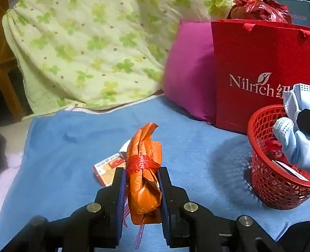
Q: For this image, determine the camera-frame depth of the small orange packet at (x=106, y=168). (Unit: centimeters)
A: It's 43.8 cm away.
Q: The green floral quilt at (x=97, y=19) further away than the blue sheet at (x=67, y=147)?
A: yes
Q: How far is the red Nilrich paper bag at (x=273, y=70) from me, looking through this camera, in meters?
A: The red Nilrich paper bag at (x=273, y=70) sits about 0.338 m away.
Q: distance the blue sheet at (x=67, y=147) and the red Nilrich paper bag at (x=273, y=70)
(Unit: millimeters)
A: approx 715 mm
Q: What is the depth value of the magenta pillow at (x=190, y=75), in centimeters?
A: Somewhere near 60.2 cm.
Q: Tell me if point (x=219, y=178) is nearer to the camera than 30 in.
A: yes
